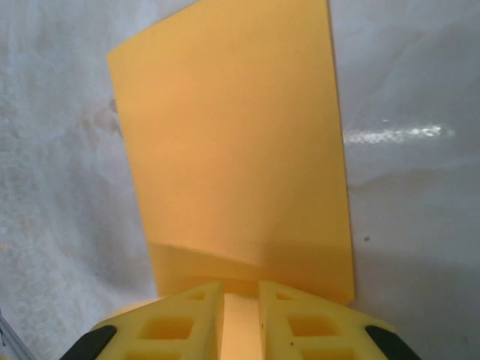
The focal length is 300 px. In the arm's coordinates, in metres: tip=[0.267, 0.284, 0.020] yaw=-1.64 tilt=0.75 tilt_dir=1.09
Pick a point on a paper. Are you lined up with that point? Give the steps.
Paper: at (240, 150)
Spot straight below the gripper: (264, 280)
Offset right in the picture ≈ -0.010 m
Offset up in the picture ≈ 0.044 m
Picture right, in the arm's axes = (cos(yaw), sin(yaw)) = (cos(-1.64), sin(-1.64)) = (-0.069, -0.998)
Picture up, in the arm's axes = (-sin(yaw), cos(yaw)) = (0.998, -0.069)
Move = offset right * picture right + offset up * picture up = -0.010 * (-0.069, -0.998) + 0.044 * (0.998, -0.069) = (0.045, 0.007) m
New position = tip + move = (0.267, 0.284) + (0.045, 0.007) = (0.312, 0.291) m
Length of the move = sqrt(0.045^2 + 0.007^2) = 0.046 m
Lined up (within 0.02 m)? 0.046 >= 0.02, so no
